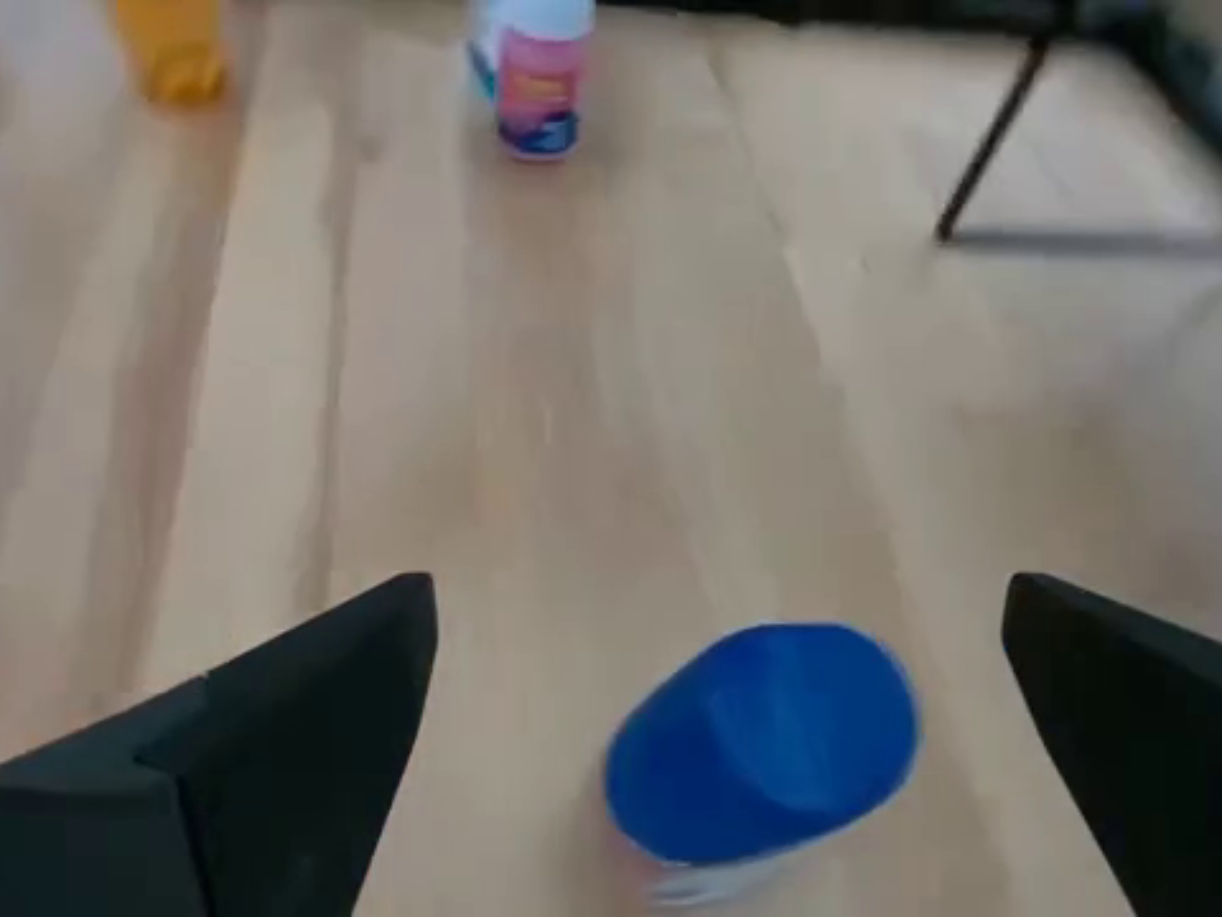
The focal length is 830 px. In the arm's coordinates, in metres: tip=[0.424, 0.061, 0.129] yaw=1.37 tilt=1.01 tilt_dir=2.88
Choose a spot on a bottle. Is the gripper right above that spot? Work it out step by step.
Bottle: at (765, 742)
Where the gripper would land: (631, 825)
Error right in the picture ≈ 0.017 m
Error up in the picture ≈ -0.002 m
Picture right, in the arm's axes = (cos(yaw), sin(yaw)) = (cos(1.37), sin(1.37)) = (0.199, 0.980)
Picture up, in the arm's axes = (-sin(yaw), cos(yaw)) = (-0.980, 0.199)
Move = error right × picture right + error up × picture up = 0.017 × (0.199, 0.980) + (-0.002) × (-0.980, 0.199) = (0.005, 0.016) m
Target = tip + move = (0.424, 0.061) + (0.005, 0.016) = (0.429, 0.077) m
Length of the move = √(0.005² + 0.016²) = 0.017 m
Lined up (within 0.02 m)? 0.017 < 0.02, so yes
